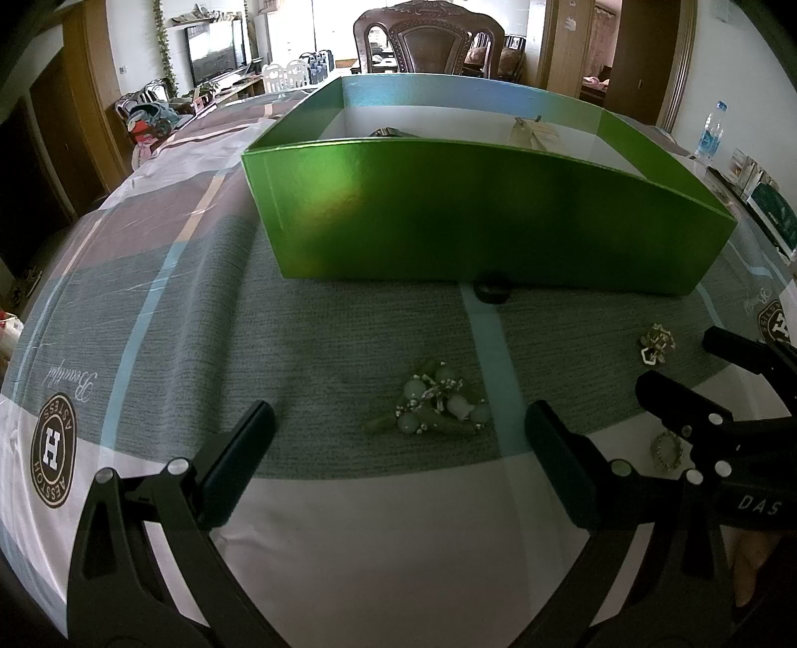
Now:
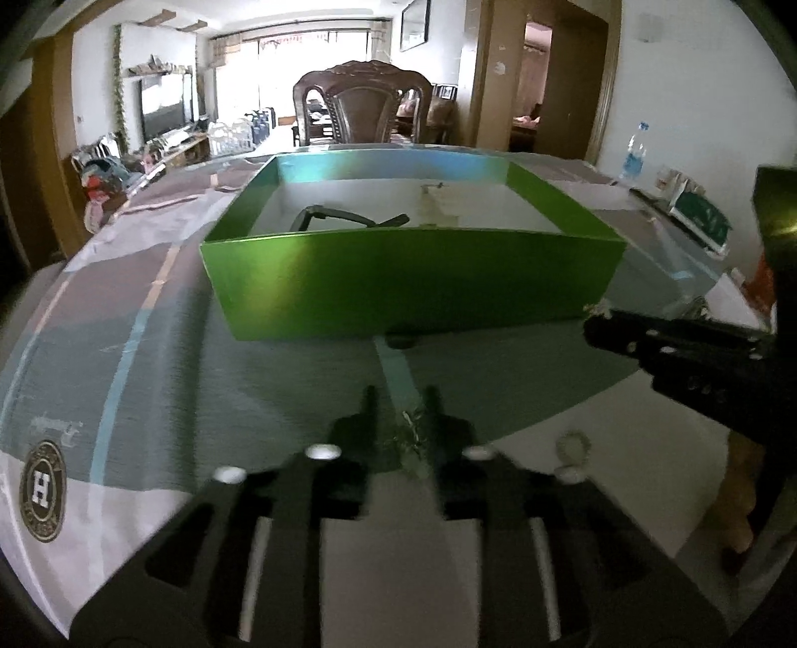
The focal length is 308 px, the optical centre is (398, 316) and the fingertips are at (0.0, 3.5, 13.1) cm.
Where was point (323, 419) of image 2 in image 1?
[388, 386]
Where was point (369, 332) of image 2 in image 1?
[454, 278]
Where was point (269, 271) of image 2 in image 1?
[328, 187]
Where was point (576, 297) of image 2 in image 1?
[676, 273]
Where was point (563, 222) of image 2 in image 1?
[663, 180]
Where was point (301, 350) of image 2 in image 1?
[366, 295]
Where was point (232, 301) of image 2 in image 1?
[281, 227]
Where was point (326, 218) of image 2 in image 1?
[401, 137]
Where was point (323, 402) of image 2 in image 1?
[388, 364]
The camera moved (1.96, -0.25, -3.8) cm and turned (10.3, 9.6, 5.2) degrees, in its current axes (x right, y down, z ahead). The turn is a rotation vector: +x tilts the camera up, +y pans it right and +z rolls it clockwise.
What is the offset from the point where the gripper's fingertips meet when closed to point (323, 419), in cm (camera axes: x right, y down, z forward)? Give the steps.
In image 1: (388, 386)
Lens distortion: too large to triangulate
Depth by eye ≈ 15.3 cm
Right of the camera ≈ -4.0 cm
Down from the camera ≈ 5.4 cm
From the fingertips = (right, down, depth) - fingertips = (-4.0, 5.4, 15.3) - (0.0, 3.5, 13.1) = (-4.0, 1.9, 2.2) cm
If I closed now, would that point be between the fingertips? no
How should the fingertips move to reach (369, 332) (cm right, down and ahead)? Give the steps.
In image 1: (454, 278)
Lens distortion: small
Without the rotation = (454, 278) rotated by (-10.3, -9.6, -5.2) degrees = (400, 331)
Parallax in x = 400 - 369 = 31 px
Pixels from centre = 400 - 398 = 2 px
Depth = (focal length * move right - pixels from centre * move ahead) / parallax = (308 * 1.96 - 2 * (-3.8)) / 31 = (603.68 - (-7.6)) / 31 = 611.28 / 31 = 19.7 cm
Right of the camera = (x - centre x) * depth / focal length = (369 - 398) * 19.7 / 308 = -1.9 cm
Down from the camera = (y - centre y) * depth / focal length = (332 - 316) * 19.7 / 308 = 1.0 cm
From the fingertips = (right, down, depth) - fingertips = (-1.9, 1.0, 19.7) - (0.0, 3.5, 13.1) = (-1.9, -2.5, 6.6) cm
If I closed now, would that point be between the fingertips? no
